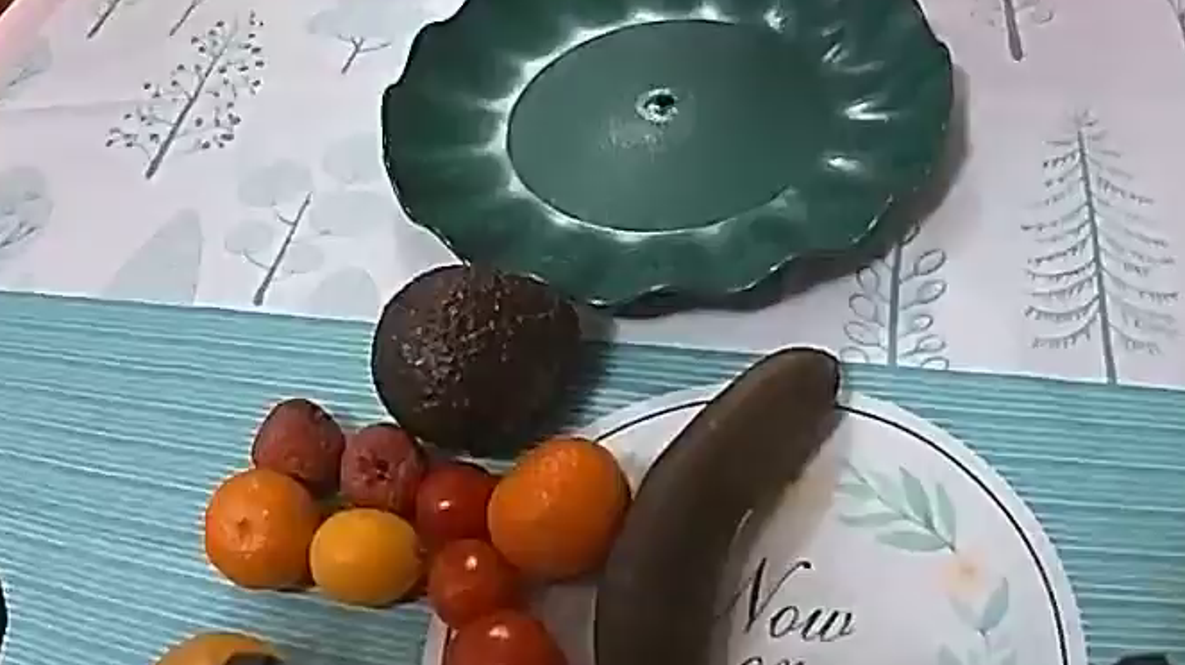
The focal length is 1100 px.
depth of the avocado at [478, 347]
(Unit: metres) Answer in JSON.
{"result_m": 0.339}
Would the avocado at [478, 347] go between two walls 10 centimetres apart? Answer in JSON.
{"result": true}
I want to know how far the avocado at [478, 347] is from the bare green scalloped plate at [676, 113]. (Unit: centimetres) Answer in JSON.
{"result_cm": 16.9}
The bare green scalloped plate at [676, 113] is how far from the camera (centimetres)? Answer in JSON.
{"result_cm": 46.0}
